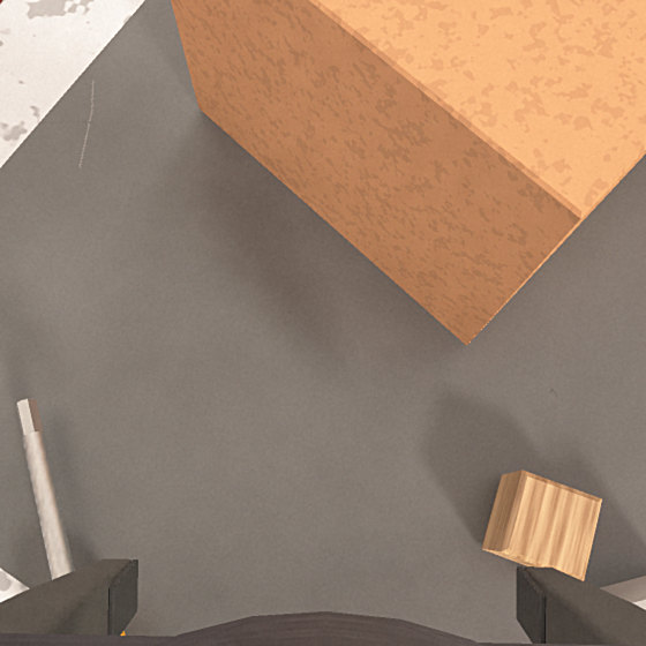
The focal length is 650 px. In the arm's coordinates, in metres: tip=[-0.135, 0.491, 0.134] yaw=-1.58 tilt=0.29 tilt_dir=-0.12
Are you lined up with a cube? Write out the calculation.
Cube: pixel (542, 524)
Going straight down, the gripper lands at: (321, 571)
Gap right in the picture ≈ 0.056 m
Gap up in the picture ≈ 0.014 m
Picture right, in the arm's axes = (cos(yaw), sin(yaw)) = (cos(-1.58), sin(-1.58)) = (-0.009, -1.000)
Picture up, in the arm's axes = (-sin(yaw), cos(yaw)) = (1.000, -0.009)
Move = gap right * picture right + gap up * picture up = 0.056 * (-0.009, -1.000) + 0.014 * (1.000, -0.009) = (0.013, -0.056) m
Target = tip + move = (-0.135, 0.491) + (0.013, -0.056) = (-0.122, 0.435) m
Distance to move = sqrt(0.013^2 + (-0.056)^2) = 0.057 m
Lined up (within 0.02 m)? 0.057 >= 0.02, so no
